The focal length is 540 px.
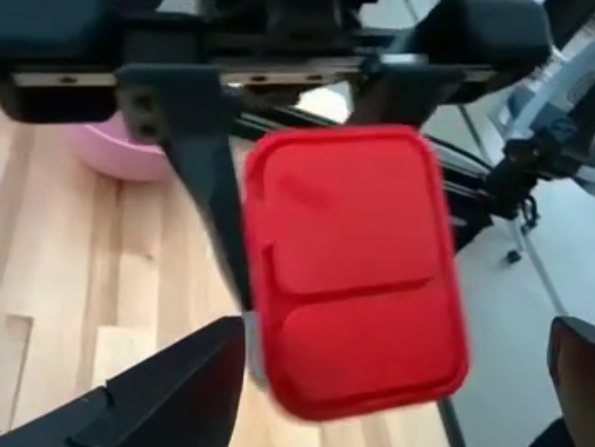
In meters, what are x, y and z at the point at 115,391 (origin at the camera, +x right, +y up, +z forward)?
(-0.024, -0.023, 0.074)

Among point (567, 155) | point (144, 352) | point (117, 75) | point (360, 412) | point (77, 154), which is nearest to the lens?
point (360, 412)

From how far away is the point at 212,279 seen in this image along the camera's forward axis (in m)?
0.501

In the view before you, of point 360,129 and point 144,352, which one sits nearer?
point 360,129

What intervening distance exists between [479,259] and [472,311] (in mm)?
340

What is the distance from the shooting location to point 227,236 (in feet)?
0.552

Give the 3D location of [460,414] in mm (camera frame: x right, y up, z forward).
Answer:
(166, -194, 527)

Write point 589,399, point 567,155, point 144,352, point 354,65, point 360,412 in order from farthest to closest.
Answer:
point 567,155
point 144,352
point 354,65
point 360,412
point 589,399

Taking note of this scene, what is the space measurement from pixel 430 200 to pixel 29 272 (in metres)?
0.387

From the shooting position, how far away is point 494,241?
2.512m

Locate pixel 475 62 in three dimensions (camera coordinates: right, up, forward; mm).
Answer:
(61, 55, 181)

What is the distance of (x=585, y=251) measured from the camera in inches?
112.04

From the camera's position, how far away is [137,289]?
0.460m

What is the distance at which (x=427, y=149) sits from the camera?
12.3 cm

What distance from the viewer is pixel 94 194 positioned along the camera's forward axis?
50.6cm

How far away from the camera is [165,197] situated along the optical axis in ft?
1.778

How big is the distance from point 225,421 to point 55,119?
14.3cm

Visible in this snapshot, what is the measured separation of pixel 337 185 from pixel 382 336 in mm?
34

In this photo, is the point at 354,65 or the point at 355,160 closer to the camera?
the point at 355,160

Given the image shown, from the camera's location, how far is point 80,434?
6.3cm

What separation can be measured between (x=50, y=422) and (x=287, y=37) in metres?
0.137

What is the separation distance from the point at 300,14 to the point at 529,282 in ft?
8.222

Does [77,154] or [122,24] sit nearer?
[122,24]
